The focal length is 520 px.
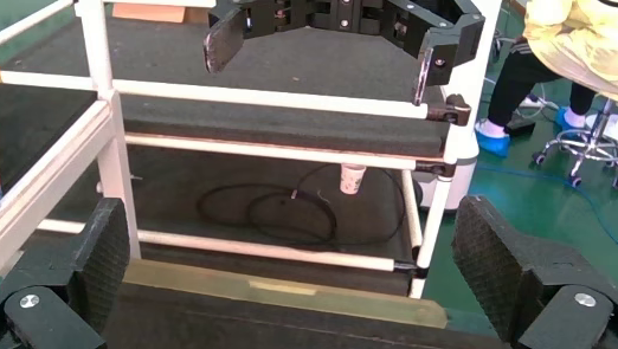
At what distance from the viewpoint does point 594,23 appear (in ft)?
7.36

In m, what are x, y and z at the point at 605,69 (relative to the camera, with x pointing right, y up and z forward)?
(1.223, 0.436, 2.262)

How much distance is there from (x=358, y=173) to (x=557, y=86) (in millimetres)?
2417

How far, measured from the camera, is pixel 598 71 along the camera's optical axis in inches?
89.99

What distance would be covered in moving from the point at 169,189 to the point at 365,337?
1.00 meters

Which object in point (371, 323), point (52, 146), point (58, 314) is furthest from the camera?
point (371, 323)

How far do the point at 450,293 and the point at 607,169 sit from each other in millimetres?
1503

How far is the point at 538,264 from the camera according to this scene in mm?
124

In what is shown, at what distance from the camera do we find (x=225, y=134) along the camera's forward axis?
1030 millimetres

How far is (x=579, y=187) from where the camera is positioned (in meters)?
2.49

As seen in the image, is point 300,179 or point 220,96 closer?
point 220,96

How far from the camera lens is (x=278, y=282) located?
622 mm

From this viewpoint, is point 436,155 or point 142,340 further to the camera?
point 436,155

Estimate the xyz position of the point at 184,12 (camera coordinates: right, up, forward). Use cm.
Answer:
(-39.5, 51.0, 160.0)

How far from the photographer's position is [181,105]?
106.7cm

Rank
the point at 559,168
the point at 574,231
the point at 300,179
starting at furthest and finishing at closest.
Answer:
the point at 559,168 → the point at 574,231 → the point at 300,179

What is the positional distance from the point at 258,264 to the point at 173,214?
0.992 feet

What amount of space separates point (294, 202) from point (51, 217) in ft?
2.13

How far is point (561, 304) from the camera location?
106mm

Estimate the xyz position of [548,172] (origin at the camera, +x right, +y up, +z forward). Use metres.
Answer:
(1.136, 0.009, 2.572)

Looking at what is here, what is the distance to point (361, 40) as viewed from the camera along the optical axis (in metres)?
1.50

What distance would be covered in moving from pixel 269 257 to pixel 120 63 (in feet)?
2.04

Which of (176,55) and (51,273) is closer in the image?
(51,273)
